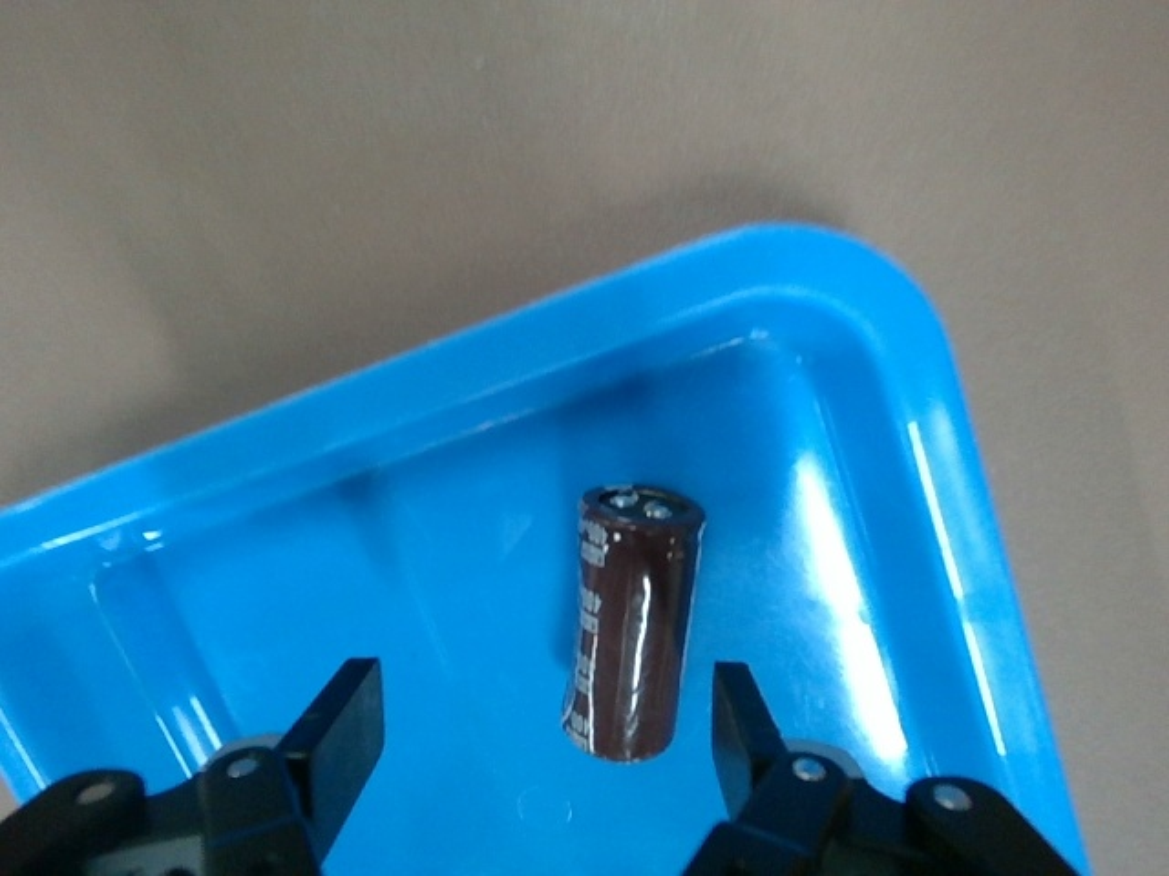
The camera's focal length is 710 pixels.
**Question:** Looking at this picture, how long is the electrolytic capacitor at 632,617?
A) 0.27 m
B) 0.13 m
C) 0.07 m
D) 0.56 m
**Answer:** C

